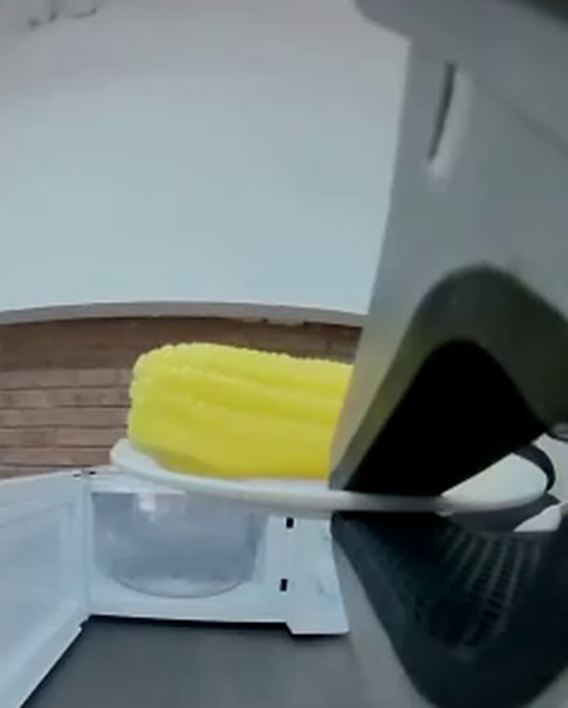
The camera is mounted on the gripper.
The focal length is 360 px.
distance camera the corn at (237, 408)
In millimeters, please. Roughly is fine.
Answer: 138 mm
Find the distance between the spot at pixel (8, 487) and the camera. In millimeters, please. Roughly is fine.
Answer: 251 mm
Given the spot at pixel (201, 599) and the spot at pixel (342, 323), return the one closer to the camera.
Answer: The spot at pixel (201, 599)
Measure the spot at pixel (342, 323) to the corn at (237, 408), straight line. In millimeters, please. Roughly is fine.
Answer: 986 mm
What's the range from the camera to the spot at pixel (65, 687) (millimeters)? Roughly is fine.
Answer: 227 mm
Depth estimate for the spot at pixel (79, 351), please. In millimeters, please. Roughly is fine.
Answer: 954 mm
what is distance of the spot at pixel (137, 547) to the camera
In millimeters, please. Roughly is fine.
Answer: 483 mm
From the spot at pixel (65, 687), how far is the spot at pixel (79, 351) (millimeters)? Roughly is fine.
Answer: 897 mm
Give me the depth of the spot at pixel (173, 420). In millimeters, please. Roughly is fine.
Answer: 131 mm
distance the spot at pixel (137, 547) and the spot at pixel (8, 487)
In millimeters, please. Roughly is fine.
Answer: 303 mm
